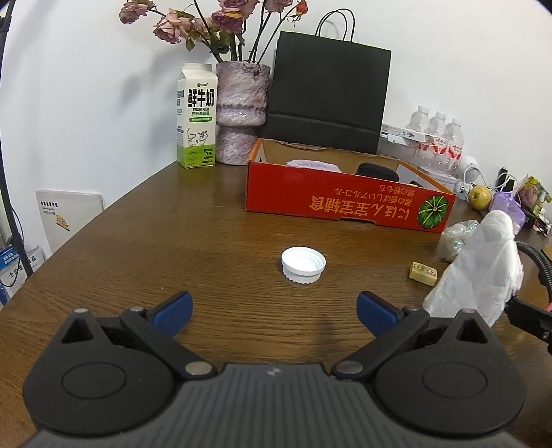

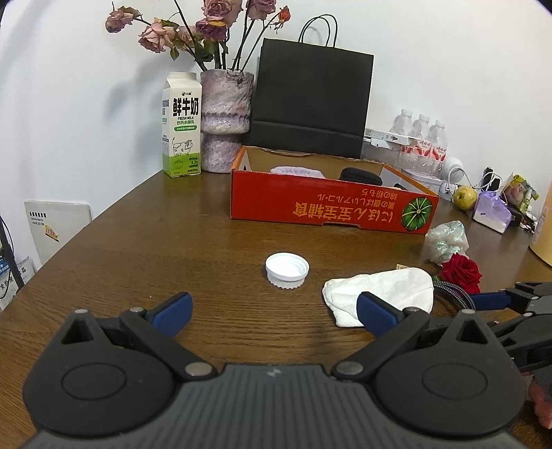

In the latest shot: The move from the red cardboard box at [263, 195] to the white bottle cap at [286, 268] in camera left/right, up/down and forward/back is 1.0 inches right, 3.2 inches down and 4.1 inches back.
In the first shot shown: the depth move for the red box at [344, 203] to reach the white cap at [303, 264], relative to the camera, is closer
